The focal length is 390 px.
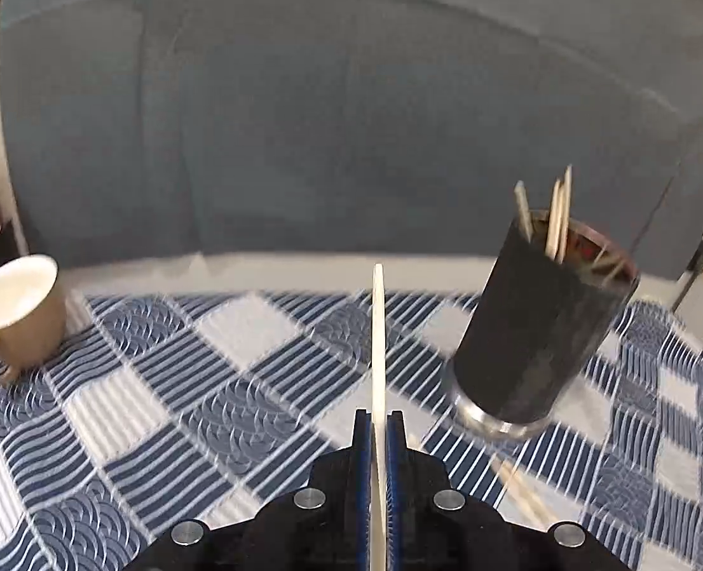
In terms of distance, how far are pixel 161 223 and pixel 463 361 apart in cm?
34.5

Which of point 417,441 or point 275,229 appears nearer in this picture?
point 417,441

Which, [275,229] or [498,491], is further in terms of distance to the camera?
[275,229]

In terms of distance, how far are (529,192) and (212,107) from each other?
39.3 centimetres

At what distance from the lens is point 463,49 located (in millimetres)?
342

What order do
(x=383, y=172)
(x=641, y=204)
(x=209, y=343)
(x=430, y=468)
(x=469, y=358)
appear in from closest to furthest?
(x=430, y=468) → (x=469, y=358) → (x=209, y=343) → (x=383, y=172) → (x=641, y=204)

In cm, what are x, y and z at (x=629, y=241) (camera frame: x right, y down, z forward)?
(48.2, -9.1, 55.9)

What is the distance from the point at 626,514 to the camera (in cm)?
23.5

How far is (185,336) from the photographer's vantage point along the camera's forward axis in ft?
1.108

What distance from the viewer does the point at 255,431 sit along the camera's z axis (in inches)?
10.72

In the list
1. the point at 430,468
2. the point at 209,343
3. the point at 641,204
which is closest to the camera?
the point at 430,468

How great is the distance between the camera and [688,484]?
0.258 meters

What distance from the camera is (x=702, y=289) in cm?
64.5

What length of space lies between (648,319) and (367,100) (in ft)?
1.588

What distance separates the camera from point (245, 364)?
32.5 cm

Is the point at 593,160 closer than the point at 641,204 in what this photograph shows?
Yes

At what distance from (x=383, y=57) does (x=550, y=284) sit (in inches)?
10.53

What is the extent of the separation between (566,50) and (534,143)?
13.1 centimetres

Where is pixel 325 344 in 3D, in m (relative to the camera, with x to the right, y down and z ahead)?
(-0.024, 0.054, 0.358)

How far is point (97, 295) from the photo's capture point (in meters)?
0.357

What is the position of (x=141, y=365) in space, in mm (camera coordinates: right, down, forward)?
(-183, 65, 301)

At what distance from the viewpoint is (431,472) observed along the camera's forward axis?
0.091 meters

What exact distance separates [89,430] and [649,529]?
0.481 meters
